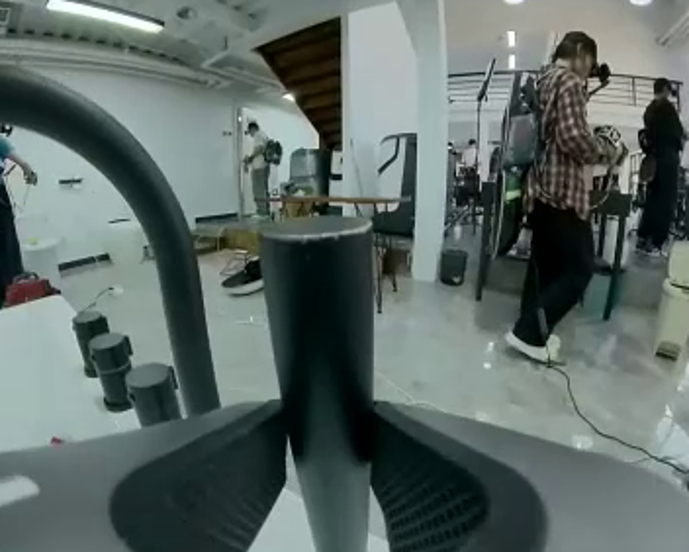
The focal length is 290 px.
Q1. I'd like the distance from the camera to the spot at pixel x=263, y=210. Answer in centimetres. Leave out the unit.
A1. 525.6

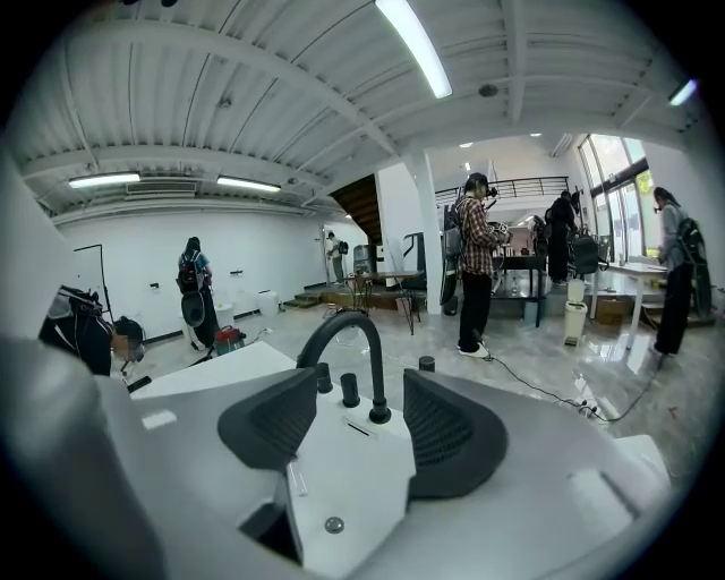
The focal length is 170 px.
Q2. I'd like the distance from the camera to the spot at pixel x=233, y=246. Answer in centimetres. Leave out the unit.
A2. 352.3

